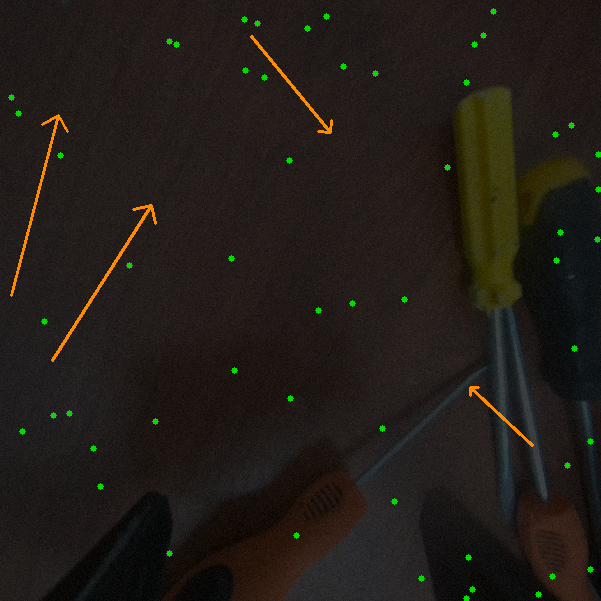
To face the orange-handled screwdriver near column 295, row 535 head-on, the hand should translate 0.2 centimetres left and 2.2 centimetres down.
